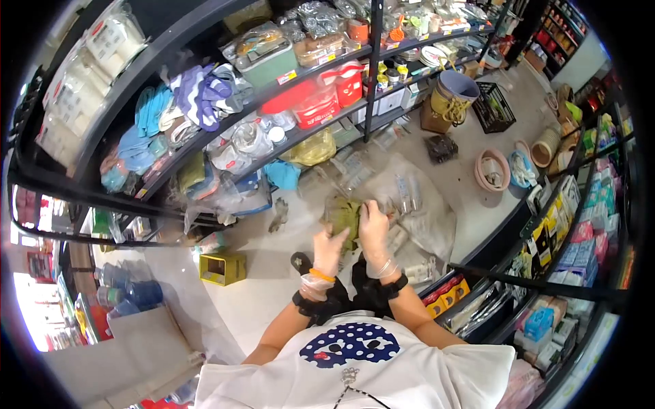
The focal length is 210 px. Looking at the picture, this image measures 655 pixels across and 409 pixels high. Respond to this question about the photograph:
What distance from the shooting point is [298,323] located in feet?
1.216

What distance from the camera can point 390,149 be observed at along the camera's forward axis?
4.491 ft

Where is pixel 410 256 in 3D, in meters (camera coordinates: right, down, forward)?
(0.617, 0.398, 1.323)

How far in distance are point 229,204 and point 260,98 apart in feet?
1.938

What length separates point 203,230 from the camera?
1386mm

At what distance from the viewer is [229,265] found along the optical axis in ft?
4.041

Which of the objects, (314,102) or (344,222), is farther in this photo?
(314,102)

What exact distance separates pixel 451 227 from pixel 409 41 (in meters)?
1.142

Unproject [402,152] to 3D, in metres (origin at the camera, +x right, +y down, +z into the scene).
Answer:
(0.555, -0.321, 1.337)

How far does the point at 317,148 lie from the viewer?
1237 mm

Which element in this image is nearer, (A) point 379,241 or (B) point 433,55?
(A) point 379,241

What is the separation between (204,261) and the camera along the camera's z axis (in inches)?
47.72

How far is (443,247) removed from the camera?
119.5cm

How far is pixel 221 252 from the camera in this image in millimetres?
1421

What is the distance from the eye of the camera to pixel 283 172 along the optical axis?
1369 millimetres

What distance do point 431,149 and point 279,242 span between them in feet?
4.260

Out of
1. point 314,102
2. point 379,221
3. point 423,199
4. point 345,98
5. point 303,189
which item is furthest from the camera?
point 303,189

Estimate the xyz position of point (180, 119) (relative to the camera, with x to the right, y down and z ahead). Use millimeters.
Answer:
(-480, -271, 555)

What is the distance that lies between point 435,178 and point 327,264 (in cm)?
124.1

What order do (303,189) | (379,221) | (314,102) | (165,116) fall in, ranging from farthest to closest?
(303,189) > (314,102) > (165,116) > (379,221)

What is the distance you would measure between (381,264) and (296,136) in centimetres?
80.9

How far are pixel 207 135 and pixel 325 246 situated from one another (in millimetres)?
610

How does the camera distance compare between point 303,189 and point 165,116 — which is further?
point 303,189
